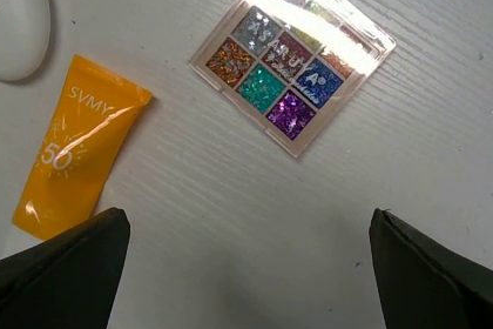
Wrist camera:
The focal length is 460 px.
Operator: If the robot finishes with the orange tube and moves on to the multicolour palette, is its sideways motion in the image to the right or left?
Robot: Right.
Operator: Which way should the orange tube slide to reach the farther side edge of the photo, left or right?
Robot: Right.
